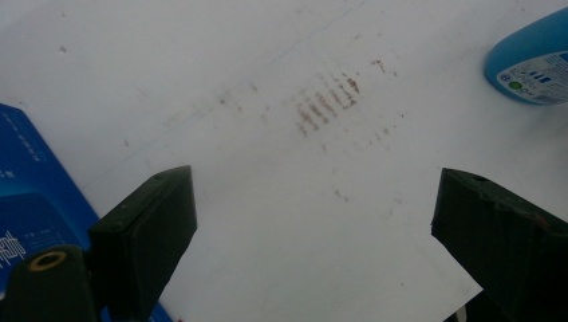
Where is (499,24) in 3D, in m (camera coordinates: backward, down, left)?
(-0.295, -0.140, -0.219)

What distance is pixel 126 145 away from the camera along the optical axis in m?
0.26

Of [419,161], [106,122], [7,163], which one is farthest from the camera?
[419,161]

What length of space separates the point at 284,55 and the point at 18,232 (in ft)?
0.78

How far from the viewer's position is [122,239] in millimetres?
61

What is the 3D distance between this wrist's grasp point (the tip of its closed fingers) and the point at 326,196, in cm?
16.6

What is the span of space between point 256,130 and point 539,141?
0.29 meters

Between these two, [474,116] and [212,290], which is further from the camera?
[474,116]

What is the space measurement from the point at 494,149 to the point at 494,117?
0.107ft

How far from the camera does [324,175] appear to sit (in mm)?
275

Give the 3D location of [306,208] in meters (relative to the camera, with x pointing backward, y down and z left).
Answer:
(-0.273, 0.044, -0.020)

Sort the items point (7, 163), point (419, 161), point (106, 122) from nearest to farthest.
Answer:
1. point (7, 163)
2. point (106, 122)
3. point (419, 161)

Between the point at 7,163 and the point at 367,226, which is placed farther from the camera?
the point at 367,226

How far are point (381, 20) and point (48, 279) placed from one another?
12.35 inches

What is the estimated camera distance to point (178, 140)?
10.46 inches

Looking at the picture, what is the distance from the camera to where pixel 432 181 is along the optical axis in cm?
28.4

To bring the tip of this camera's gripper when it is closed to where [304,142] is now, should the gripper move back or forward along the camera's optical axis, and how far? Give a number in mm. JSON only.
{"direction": "forward", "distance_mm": 161}

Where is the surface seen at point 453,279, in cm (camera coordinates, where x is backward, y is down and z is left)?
(-28.3, 11.6, -16.6)

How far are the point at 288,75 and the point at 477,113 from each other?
19.3cm

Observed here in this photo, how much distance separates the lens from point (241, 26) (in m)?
0.27

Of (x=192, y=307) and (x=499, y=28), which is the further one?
(x=499, y=28)

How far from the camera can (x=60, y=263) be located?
0.193 feet

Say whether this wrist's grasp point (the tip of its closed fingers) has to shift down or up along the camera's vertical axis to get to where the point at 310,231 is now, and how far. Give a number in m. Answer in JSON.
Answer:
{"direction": "down", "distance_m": 0.058}

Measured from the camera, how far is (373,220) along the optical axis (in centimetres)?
27.8

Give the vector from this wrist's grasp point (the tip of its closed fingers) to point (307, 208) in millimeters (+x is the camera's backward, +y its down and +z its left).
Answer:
(-160, 37, -12)

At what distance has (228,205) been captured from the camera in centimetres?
26.7

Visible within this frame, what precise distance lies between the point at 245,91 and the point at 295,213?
0.12 metres
